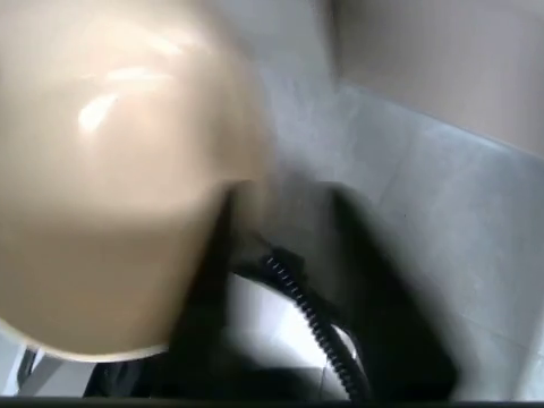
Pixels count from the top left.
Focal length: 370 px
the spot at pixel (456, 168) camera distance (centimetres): 57.9
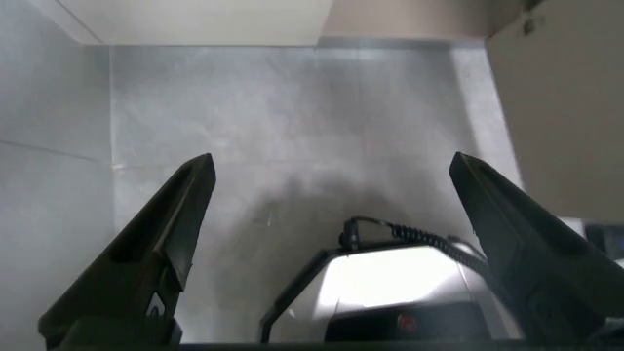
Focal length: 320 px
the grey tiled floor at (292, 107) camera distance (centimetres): 72.8
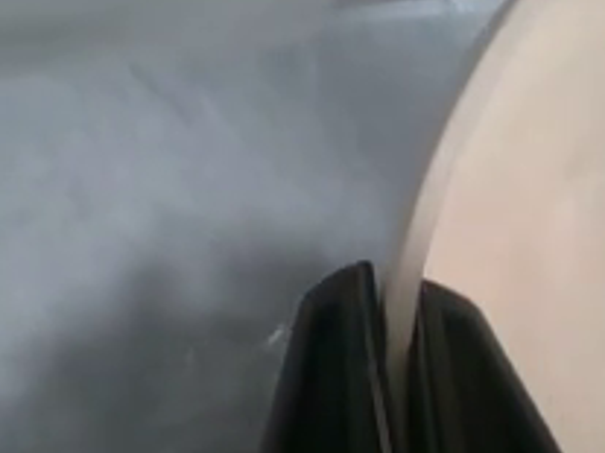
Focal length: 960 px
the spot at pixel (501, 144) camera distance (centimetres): 14.3
